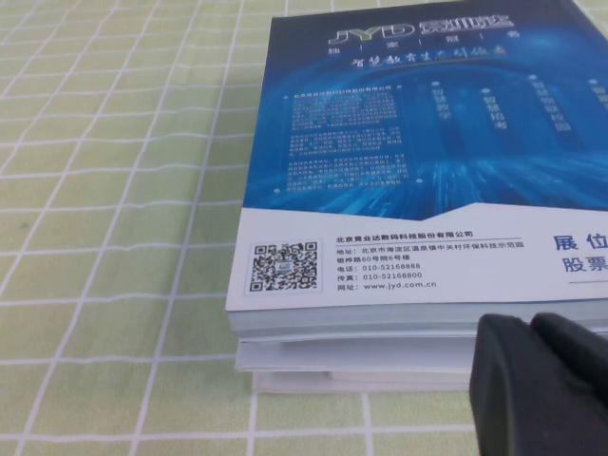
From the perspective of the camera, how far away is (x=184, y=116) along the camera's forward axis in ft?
1.479

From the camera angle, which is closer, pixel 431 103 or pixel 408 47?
pixel 431 103

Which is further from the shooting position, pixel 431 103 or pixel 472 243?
pixel 431 103

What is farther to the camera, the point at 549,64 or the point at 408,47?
the point at 408,47

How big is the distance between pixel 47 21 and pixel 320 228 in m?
0.528

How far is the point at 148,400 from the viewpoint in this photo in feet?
0.846

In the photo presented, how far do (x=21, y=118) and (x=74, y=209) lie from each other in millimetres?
149

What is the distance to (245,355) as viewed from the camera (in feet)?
0.808

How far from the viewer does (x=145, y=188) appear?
0.381 metres

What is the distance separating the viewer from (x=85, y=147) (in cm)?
42.6

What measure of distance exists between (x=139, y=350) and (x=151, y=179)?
146 mm

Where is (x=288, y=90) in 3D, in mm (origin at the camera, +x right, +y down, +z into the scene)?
(-6, -88, 348)

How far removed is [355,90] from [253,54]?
0.218 meters

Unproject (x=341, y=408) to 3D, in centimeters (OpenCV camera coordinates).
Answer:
(1.9, 7.4, 24.7)

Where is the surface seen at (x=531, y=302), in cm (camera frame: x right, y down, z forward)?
(8.6, 2.4, 21.2)

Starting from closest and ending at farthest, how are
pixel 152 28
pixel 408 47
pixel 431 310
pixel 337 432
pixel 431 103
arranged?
pixel 431 310 < pixel 337 432 < pixel 431 103 < pixel 408 47 < pixel 152 28

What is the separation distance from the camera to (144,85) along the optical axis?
1.625 feet

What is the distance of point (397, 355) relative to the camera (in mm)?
243

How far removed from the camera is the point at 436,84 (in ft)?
1.101

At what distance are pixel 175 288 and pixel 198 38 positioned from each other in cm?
33.9

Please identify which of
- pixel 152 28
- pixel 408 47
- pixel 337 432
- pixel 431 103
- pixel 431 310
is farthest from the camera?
pixel 152 28

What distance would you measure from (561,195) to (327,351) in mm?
123

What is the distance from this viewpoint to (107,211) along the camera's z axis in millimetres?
365
